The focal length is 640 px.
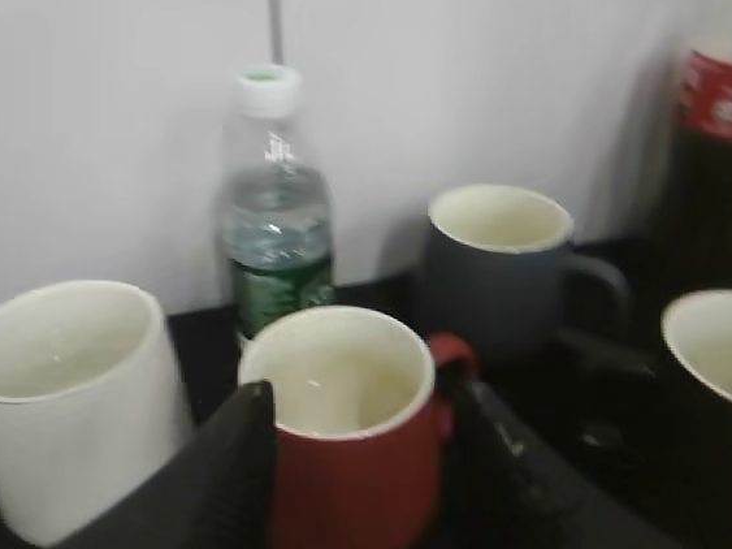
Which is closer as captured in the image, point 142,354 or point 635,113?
point 142,354

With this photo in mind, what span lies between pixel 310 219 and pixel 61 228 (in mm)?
143

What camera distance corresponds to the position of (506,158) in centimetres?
41.5

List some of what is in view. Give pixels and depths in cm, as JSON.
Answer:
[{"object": "red mug", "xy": [347, 448], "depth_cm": 22.1}]

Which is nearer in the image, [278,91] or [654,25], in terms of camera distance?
[278,91]

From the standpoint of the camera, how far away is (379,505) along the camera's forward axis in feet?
0.772

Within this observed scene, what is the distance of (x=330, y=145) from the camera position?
1.214ft

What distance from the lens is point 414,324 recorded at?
1.240ft

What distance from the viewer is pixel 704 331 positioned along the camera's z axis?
28.5cm

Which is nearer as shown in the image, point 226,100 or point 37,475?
point 37,475

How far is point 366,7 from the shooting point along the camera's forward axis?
0.333 m

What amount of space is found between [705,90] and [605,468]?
0.739 ft

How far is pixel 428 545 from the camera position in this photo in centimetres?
26.9

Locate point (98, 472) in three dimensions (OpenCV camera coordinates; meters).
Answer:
(-0.103, 0.076, 0.248)

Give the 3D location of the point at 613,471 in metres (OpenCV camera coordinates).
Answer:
(0.109, 0.087, 0.291)

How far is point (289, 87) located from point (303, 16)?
69 millimetres

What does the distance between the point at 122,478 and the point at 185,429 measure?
40 mm

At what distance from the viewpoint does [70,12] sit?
0.291 metres
